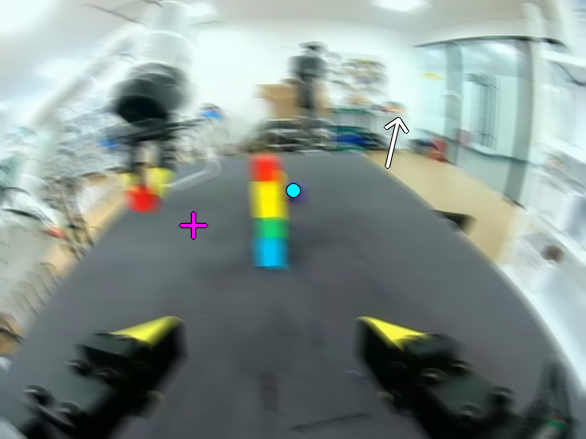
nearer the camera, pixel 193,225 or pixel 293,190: Pixel 193,225.
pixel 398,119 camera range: 4.46 metres.
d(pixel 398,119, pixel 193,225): 5.10 metres.
